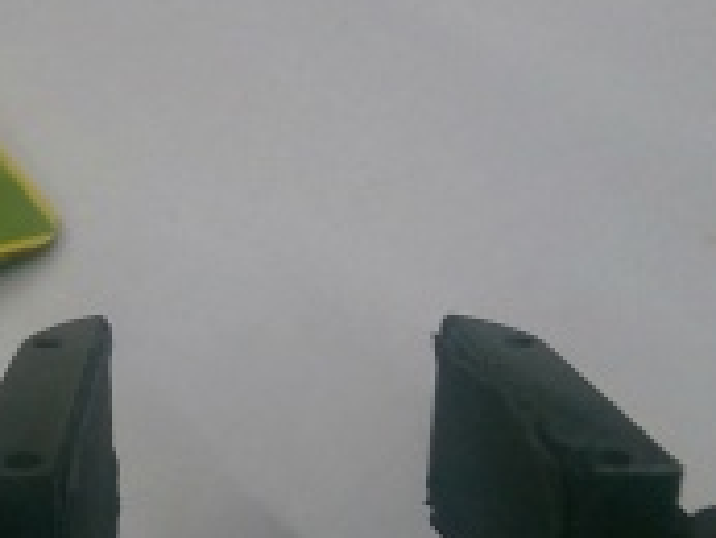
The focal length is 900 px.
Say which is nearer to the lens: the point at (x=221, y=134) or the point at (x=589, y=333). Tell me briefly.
Going with the point at (x=589, y=333).
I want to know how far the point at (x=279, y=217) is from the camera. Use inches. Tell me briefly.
About 6.7 inches.
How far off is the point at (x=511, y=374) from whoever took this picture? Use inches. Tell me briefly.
Estimated at 3.4 inches.
